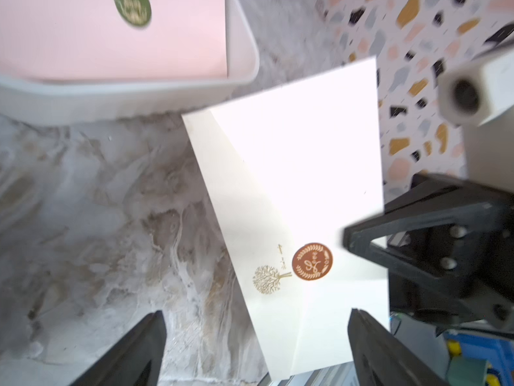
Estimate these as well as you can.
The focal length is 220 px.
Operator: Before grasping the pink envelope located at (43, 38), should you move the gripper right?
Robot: no
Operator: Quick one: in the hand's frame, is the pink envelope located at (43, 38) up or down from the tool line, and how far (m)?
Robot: 0.112m up
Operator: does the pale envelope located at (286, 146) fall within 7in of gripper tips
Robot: yes
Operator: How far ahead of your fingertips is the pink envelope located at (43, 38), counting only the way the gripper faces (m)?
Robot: 0.117m
